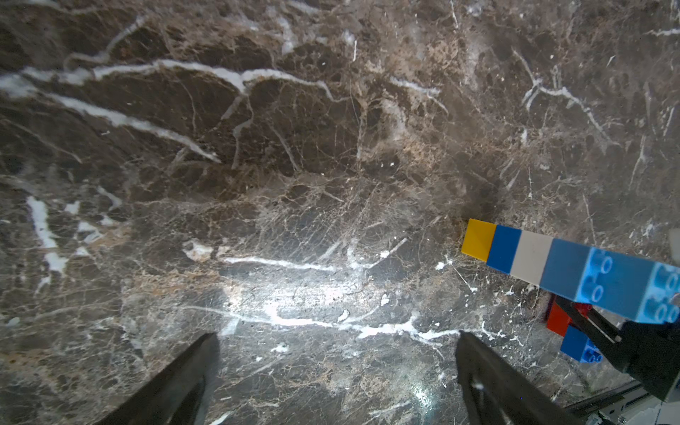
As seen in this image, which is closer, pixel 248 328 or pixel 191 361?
pixel 191 361

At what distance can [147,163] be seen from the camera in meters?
0.135

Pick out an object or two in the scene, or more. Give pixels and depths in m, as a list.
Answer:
- red brick (559,318): 0.304 m

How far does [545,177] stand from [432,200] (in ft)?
0.504

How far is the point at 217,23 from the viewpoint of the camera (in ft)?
0.447

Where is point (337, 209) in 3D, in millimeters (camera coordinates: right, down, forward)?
(0, -3, 180)

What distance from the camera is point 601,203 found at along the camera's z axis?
305 mm

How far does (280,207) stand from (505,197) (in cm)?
22.5

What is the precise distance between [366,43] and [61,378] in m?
0.273

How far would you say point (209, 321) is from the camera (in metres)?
0.161

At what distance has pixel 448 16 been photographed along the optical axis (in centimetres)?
18.7

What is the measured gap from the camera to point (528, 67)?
22.5 cm

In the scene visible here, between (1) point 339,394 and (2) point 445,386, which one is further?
(2) point 445,386

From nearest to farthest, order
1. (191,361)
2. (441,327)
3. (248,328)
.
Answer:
(191,361), (248,328), (441,327)

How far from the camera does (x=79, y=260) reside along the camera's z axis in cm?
13.1

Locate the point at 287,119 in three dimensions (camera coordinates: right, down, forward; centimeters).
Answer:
(-3.3, -5.8, 15.7)

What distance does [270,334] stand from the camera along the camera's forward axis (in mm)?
177

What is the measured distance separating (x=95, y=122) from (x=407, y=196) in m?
0.203
